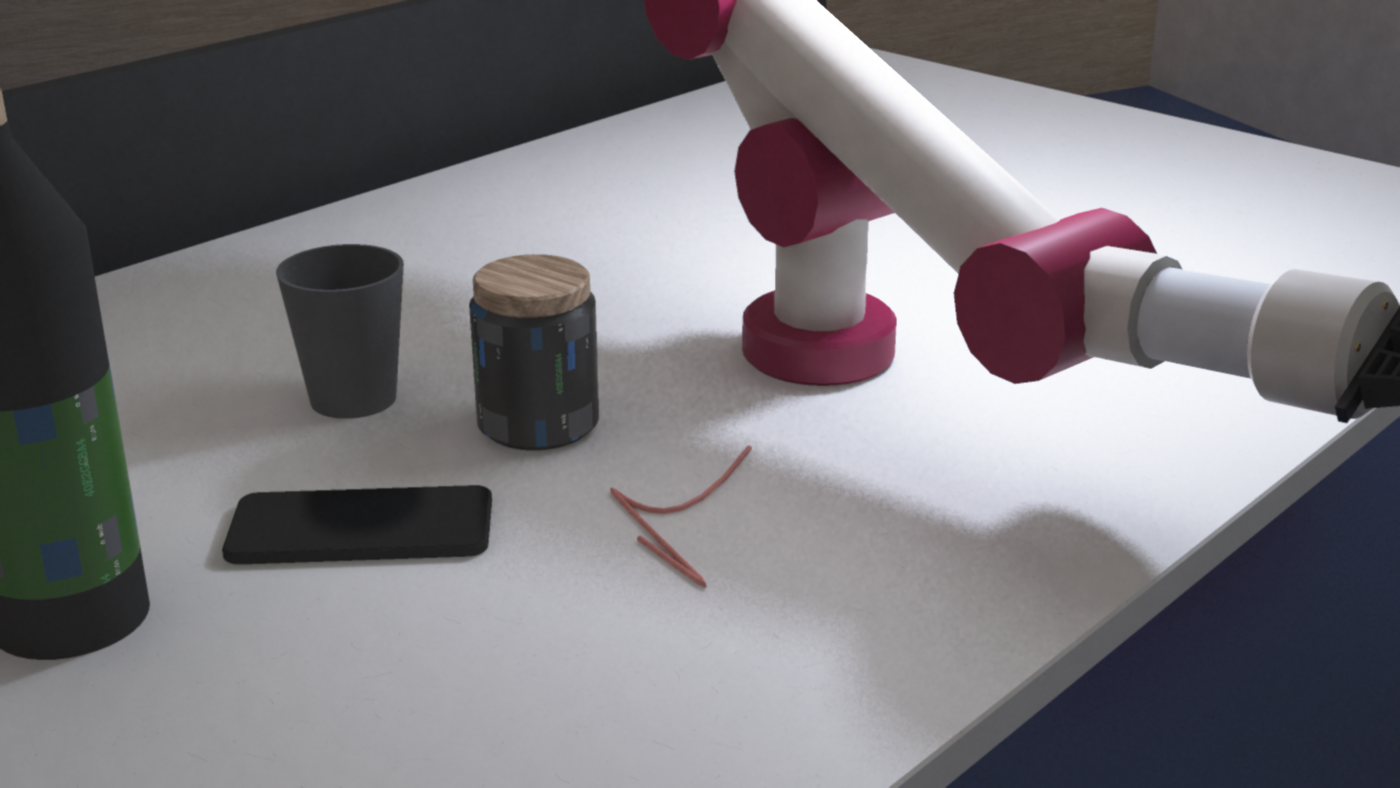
distance from camera to the phone at column 359, row 525: 1070mm
the jar at column 534, row 351 depth value: 1135mm
the spot at column 114, row 480 distance from viewpoint: 943mm
line length the spot at column 950, row 279 to the cup at column 345, row 325: 530mm
distance from the spot at column 1038, row 62 to the jar at column 534, row 351: 4008mm
